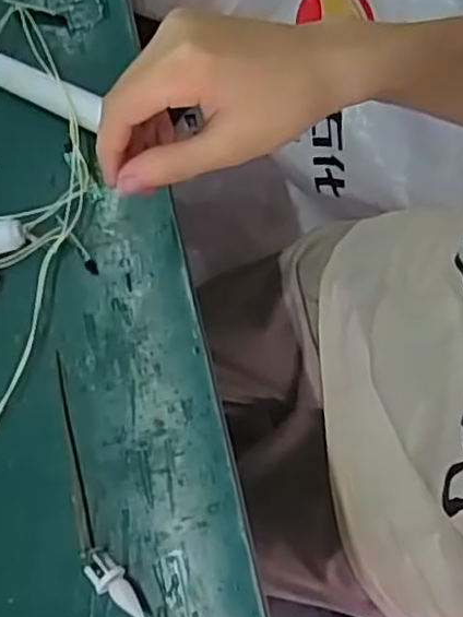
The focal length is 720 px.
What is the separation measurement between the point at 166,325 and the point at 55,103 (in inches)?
5.64

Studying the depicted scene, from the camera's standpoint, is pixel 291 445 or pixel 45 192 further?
pixel 291 445

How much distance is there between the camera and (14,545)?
367mm

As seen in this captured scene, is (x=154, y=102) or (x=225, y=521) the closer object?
(x=154, y=102)

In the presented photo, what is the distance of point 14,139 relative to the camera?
0.42m

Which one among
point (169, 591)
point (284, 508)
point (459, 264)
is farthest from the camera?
point (284, 508)

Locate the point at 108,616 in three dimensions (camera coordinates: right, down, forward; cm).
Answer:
(-5.8, 14.6, 35.7)

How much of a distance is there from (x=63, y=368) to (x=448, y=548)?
0.34 metres

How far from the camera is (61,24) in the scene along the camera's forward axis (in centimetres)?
44.0

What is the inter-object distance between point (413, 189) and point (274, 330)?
8.11 inches

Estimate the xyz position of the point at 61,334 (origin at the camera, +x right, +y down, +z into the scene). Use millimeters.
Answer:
(-90, 13, 395)

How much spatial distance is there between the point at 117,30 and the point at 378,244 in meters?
0.29

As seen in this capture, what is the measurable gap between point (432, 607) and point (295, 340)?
0.24 m

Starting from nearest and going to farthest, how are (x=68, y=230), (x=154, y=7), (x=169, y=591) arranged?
(x=169, y=591) < (x=68, y=230) < (x=154, y=7)

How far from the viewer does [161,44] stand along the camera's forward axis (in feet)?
0.99

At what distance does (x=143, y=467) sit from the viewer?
372 mm

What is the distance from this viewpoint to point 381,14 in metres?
0.63

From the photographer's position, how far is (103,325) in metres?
0.39

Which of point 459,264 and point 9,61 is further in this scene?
point 459,264

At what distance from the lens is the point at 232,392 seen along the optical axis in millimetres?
689

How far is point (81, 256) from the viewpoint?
1.307 feet

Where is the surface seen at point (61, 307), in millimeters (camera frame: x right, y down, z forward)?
(-91, -1, 397)

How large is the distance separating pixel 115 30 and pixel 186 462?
0.867 ft
